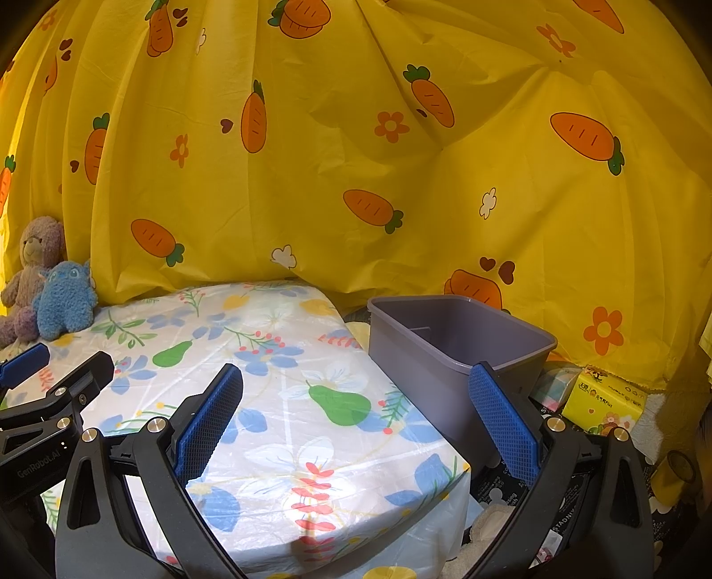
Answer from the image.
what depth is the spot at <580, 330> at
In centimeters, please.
37.0 centimeters.

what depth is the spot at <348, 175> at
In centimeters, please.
64.4 centimeters.

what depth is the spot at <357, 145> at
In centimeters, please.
61.8 centimeters.

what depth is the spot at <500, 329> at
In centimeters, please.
42.9 centimeters.

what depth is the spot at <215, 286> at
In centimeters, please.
60.9 centimeters.

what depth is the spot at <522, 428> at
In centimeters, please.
6.5 centimeters.

